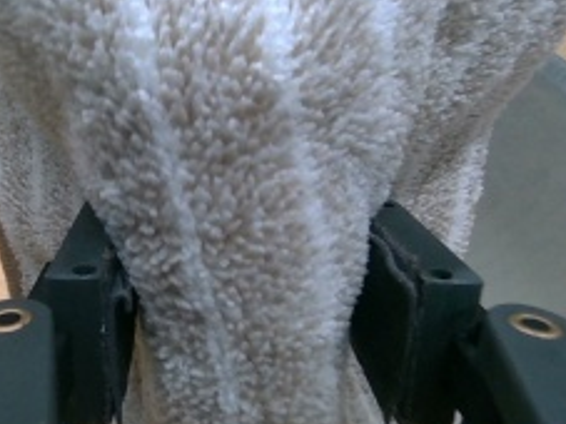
### what is distance of the towel @ x=255, y=153 to the camera
Approx. 7.6cm.

### what is distance of the spot at pixel x=185, y=340 to the camera
Approx. 8.0cm.

### what is distance of the spot at pixel x=223, y=390 to the camera
Approx. 8.2cm.

